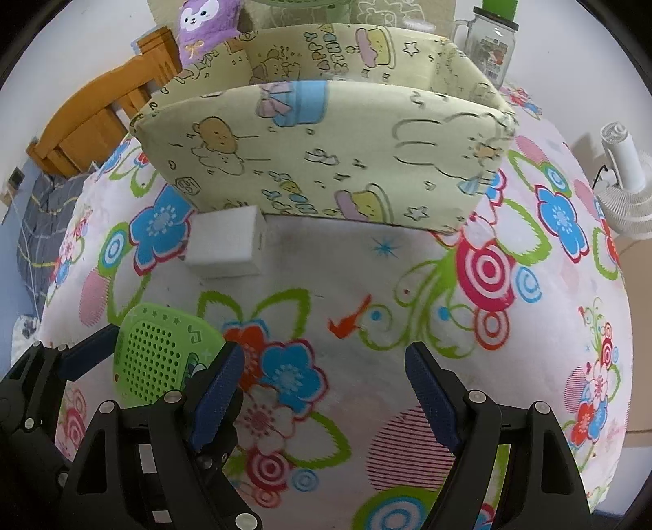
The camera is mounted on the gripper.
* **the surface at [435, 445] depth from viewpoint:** 110mm
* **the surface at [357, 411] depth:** 123mm
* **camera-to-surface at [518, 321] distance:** 130mm
